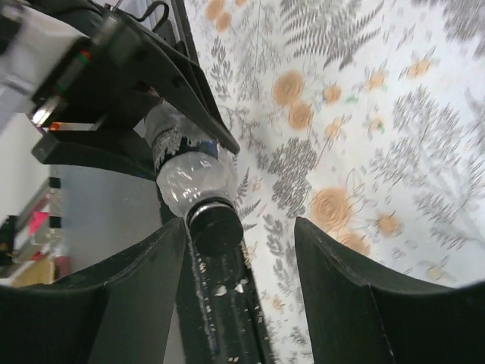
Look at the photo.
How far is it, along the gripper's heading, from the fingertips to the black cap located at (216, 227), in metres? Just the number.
0.008

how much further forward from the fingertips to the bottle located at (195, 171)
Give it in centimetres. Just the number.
4.4

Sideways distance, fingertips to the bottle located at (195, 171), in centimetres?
2.8 to the left

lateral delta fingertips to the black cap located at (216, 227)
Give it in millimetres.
13 to the left

